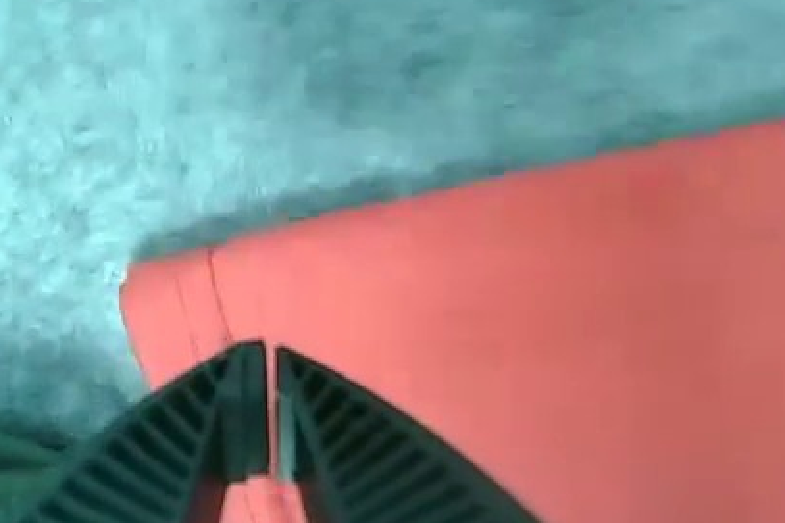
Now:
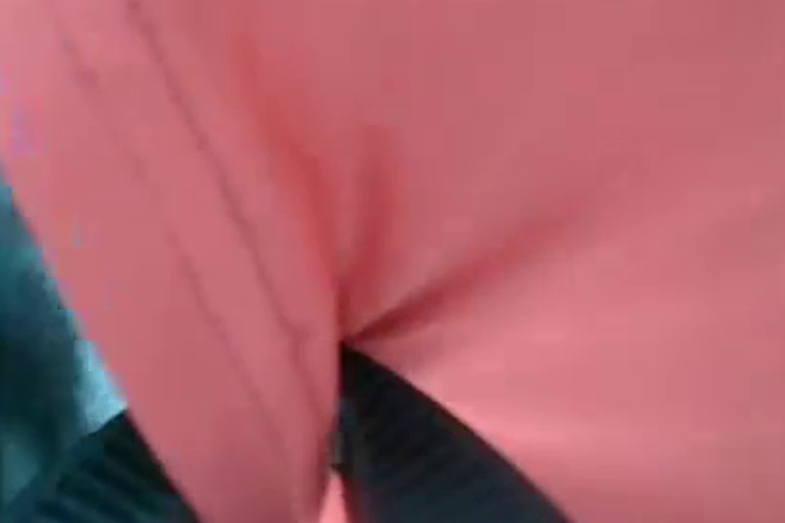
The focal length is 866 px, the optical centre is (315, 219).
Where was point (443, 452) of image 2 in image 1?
on the gripper
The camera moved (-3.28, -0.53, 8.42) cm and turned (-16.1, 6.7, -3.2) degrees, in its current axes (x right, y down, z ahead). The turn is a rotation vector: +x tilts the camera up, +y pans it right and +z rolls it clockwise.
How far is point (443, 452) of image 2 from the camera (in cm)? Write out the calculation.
Same point in image 1: it moves with the camera, so can't triangulate
Depth by eye ≈ 10.3 cm
